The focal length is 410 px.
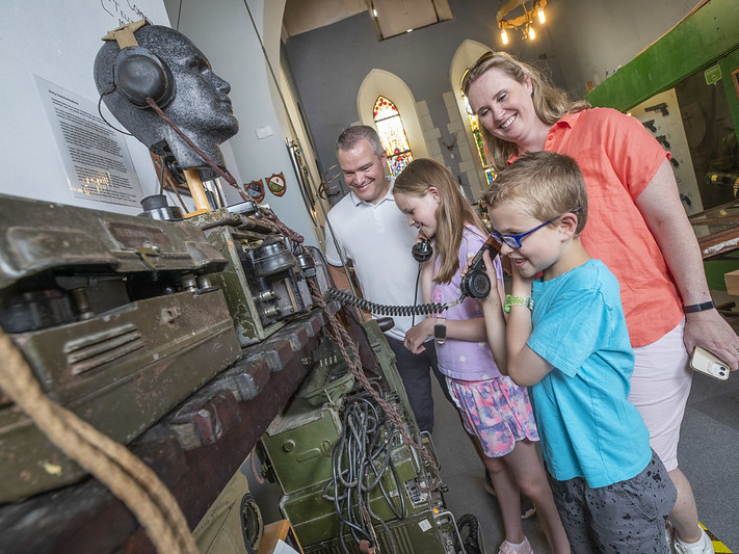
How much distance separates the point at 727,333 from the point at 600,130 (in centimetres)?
68

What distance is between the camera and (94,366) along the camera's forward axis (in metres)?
0.42

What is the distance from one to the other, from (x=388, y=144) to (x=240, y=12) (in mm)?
6766

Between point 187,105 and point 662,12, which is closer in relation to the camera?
point 187,105

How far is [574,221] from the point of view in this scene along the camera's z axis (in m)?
1.09

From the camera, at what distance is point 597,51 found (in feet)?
23.0

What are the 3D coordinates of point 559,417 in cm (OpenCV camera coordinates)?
(54, 40, 115)

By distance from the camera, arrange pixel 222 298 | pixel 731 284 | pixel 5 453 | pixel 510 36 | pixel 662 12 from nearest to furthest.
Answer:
pixel 5 453
pixel 222 298
pixel 731 284
pixel 662 12
pixel 510 36

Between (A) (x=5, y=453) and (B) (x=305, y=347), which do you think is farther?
(B) (x=305, y=347)

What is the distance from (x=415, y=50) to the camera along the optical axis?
9971 millimetres

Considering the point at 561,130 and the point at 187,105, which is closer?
the point at 187,105

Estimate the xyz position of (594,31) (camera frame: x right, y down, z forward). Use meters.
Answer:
(3.87, -4.22, 6.93)

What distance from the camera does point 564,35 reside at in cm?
828

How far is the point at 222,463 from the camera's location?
56 centimetres

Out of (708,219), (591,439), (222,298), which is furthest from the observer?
(708,219)

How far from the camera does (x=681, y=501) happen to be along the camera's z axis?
1.26 metres

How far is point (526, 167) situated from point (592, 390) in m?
0.63

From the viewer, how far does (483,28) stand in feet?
32.2

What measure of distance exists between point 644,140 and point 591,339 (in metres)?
0.61

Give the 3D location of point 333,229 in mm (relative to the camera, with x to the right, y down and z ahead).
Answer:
(-201, -266, 2259)

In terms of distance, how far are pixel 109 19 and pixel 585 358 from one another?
2107mm

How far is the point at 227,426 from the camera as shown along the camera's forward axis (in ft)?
1.79

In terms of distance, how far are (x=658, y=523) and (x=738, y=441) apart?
162cm
